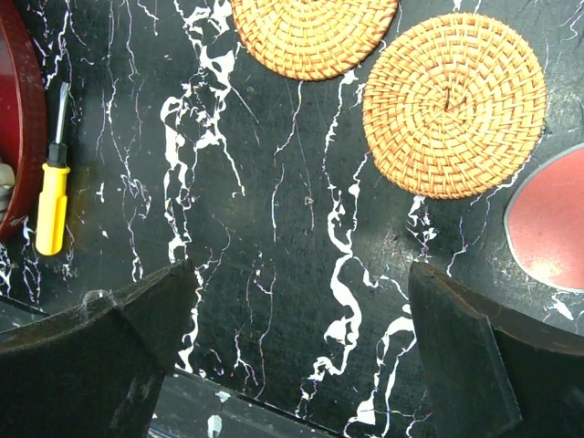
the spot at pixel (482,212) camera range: 219mm.
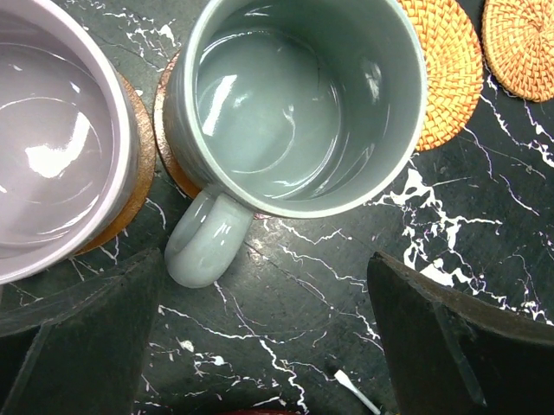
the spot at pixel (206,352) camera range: 225mm.
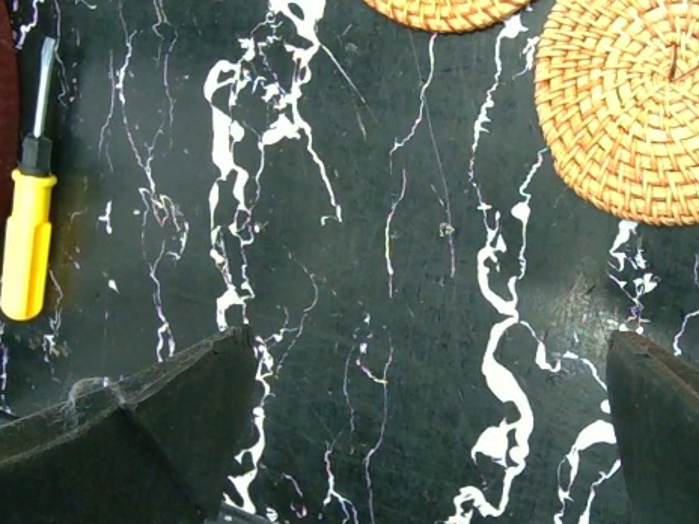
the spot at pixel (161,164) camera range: 329mm.
